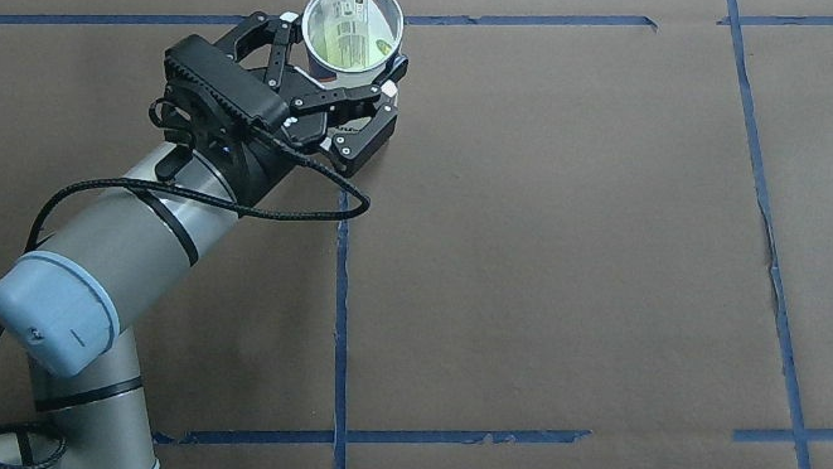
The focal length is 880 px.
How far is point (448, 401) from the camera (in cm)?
76.6
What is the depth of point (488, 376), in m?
0.774
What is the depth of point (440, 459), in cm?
74.9
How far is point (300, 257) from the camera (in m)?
0.812
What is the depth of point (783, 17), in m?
0.902
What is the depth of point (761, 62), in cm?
88.7
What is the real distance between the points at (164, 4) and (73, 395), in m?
0.428
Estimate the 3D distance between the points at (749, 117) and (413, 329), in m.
0.389
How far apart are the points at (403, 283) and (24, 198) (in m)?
0.363
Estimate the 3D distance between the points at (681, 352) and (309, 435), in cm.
33.7
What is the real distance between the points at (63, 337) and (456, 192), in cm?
41.6
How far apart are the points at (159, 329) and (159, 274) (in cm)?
25.7
